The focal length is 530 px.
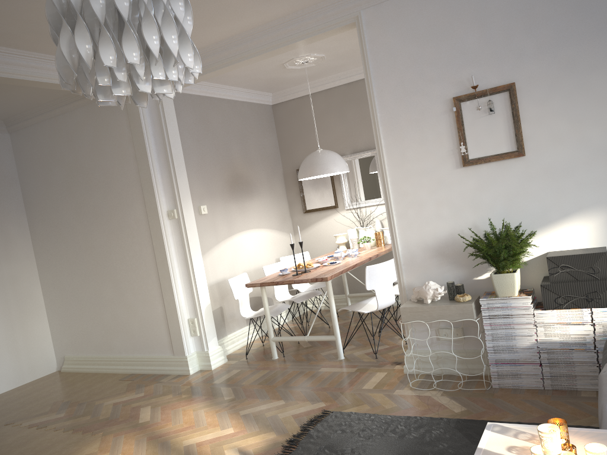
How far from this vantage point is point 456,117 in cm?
351

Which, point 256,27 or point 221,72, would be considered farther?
point 221,72

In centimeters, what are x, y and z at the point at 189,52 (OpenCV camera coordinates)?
(-28, -46, 131)

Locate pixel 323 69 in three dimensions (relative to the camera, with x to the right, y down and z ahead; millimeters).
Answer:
(224, -1824, 5744)

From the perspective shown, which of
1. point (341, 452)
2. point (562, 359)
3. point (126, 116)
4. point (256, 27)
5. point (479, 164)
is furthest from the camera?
point (126, 116)

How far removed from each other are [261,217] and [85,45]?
5.00m

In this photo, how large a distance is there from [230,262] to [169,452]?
2560mm

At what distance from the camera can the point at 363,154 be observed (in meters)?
6.13

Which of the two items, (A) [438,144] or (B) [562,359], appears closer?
(B) [562,359]

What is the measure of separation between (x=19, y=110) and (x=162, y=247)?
2.14 meters

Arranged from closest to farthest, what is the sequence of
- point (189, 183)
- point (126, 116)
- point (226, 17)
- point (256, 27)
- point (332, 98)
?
point (226, 17), point (256, 27), point (126, 116), point (189, 183), point (332, 98)

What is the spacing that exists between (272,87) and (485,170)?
3.43m

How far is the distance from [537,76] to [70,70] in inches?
114

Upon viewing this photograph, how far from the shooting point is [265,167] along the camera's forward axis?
251 inches

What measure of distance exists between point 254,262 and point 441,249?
8.98 ft

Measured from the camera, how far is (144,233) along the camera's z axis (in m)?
4.93

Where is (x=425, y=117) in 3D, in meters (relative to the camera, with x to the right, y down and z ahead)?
(0.85, -0.82, 3.63)

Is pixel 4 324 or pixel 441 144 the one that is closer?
pixel 441 144

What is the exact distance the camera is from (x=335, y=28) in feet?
12.7

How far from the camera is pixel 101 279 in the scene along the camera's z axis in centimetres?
532

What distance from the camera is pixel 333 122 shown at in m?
6.29

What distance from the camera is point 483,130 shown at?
346 cm

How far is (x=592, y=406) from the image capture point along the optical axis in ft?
9.62
